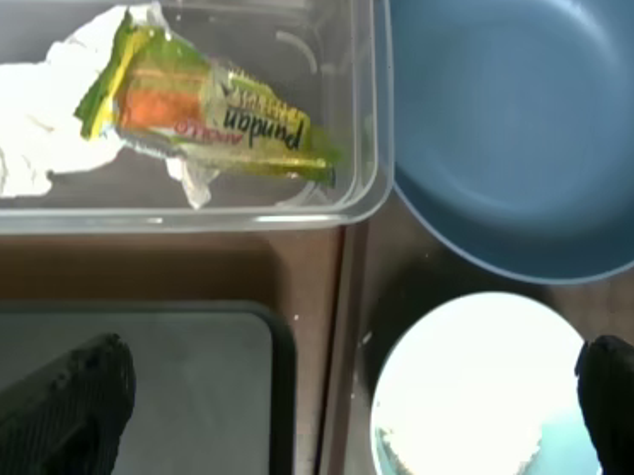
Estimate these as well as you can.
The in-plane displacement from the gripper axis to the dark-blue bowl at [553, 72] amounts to 12.4 centimetres right and 2.6 centimetres down.
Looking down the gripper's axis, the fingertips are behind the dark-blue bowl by 26.9 centimetres.
